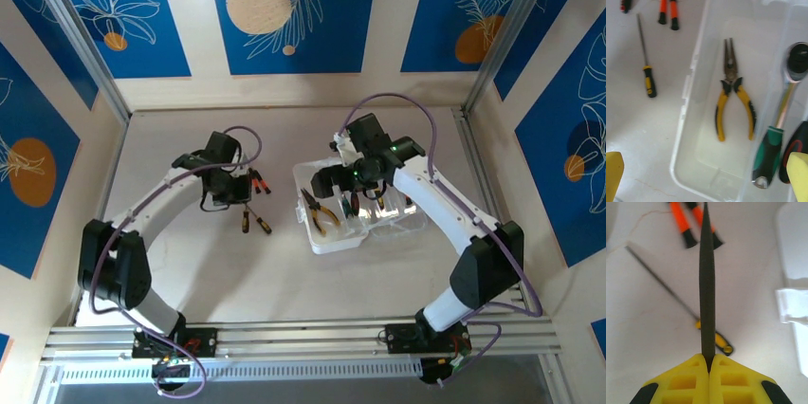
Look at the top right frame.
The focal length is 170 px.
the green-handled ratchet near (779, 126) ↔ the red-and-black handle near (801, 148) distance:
2.7 centimeters
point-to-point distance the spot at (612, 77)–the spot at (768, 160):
34.1 centimeters
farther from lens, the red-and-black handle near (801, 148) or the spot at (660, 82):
the spot at (660, 82)
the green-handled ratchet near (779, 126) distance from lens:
17.0 centimeters
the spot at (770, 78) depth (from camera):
24.8 centimeters
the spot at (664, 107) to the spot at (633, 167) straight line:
14.6 centimeters
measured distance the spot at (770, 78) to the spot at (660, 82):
19.3 centimeters
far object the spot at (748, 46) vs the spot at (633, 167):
the spot at (633, 167)
